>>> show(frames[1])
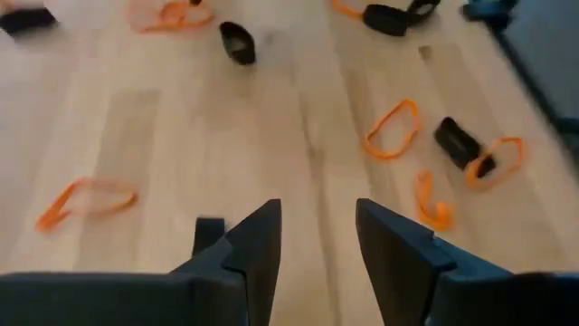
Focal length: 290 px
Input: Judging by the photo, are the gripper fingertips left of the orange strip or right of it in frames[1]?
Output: left
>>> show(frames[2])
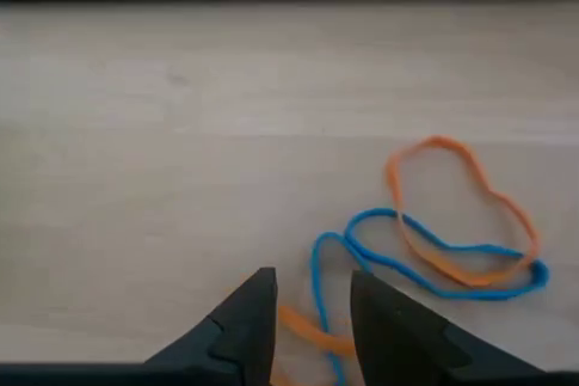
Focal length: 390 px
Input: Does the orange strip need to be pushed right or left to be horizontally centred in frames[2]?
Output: left
